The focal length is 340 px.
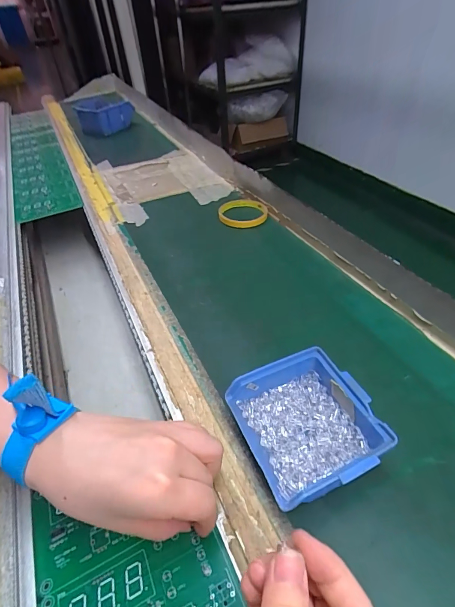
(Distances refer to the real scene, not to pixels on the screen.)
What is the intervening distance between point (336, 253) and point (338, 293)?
74mm

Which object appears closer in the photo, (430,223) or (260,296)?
(260,296)

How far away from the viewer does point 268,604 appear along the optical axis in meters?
0.15

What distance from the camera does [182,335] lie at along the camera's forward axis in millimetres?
381

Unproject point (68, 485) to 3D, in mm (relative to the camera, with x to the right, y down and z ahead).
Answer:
(-96, 109, 202)

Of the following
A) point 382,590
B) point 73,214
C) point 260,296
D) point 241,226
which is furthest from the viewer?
point 73,214

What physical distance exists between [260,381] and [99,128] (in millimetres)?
1079

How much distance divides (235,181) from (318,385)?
1.637 feet

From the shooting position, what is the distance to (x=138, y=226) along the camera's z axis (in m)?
0.59

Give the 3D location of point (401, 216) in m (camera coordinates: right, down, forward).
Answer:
(1.041, -0.519, 2.005)

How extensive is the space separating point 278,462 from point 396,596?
105 mm

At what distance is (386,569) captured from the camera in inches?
8.90

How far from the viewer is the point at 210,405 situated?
31.6cm

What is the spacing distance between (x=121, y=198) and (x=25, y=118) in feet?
3.03

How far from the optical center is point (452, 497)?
0.827 ft

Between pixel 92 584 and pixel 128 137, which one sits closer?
pixel 92 584

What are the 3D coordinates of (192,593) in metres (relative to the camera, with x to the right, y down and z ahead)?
(-0.024, 0.197, 0.228)

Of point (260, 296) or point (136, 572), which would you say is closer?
point (136, 572)

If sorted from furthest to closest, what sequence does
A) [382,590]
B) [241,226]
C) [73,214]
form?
[73,214], [241,226], [382,590]

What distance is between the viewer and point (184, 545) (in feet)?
0.81

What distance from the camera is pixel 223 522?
25.0 cm

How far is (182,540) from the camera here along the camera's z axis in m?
0.25

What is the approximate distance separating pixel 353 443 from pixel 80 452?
20.0cm
